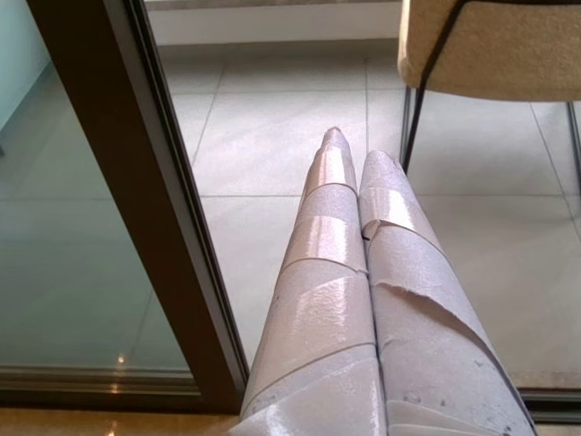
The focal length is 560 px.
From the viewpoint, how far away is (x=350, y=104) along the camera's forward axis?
80.95 inches

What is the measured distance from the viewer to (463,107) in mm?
1996

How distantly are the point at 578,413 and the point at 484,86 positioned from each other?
2.654 ft

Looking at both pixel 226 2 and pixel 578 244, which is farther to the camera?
pixel 226 2

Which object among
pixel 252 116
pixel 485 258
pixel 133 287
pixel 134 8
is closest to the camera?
pixel 134 8

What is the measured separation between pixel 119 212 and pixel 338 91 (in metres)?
1.472

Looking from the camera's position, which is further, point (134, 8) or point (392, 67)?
point (392, 67)

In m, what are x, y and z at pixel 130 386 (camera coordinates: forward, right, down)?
(1.201, -0.340, 0.364)

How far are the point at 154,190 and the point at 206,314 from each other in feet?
0.939

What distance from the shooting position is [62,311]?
1.026 meters

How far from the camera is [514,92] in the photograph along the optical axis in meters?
1.400

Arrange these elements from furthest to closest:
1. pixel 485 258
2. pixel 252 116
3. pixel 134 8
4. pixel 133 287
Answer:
pixel 252 116 → pixel 485 258 → pixel 133 287 → pixel 134 8

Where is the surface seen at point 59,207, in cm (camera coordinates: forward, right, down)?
(80.7, -32.9, -1.3)

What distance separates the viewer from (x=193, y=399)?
3.900ft

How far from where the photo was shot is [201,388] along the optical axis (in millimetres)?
1140

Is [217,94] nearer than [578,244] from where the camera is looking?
No

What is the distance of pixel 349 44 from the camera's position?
2.316m

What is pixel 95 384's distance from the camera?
1210mm

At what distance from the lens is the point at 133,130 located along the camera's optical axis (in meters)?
0.663

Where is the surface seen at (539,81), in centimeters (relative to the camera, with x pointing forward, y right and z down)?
(137.6, 62.7, -34.1)

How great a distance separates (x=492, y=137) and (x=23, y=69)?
159.8cm

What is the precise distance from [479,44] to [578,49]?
227mm

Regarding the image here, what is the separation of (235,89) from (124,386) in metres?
1.307
